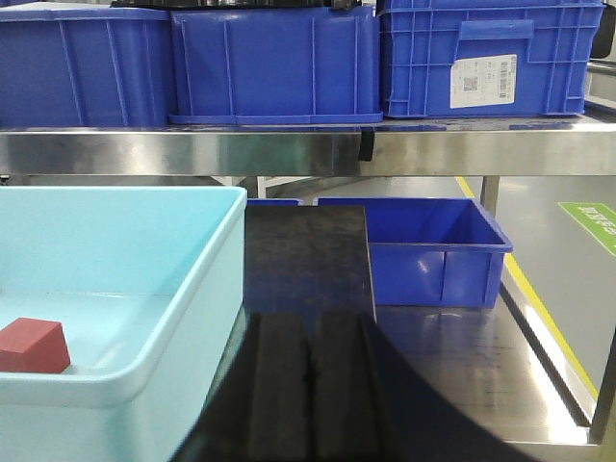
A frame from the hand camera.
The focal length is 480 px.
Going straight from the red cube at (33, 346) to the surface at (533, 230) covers 265 centimetres.
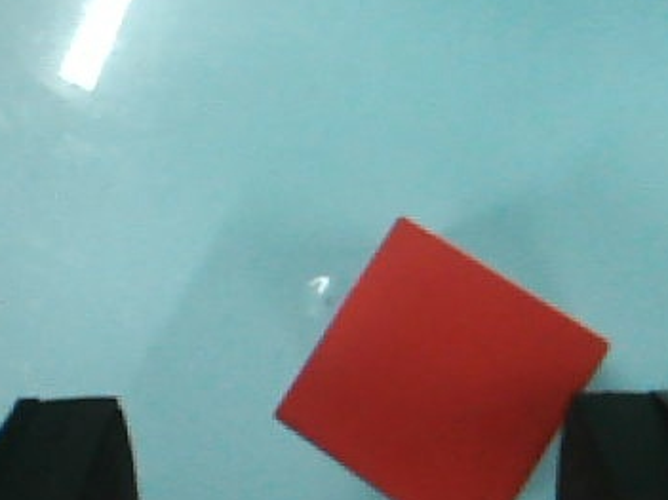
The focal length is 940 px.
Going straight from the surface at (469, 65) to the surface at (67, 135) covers 8 centimetres.
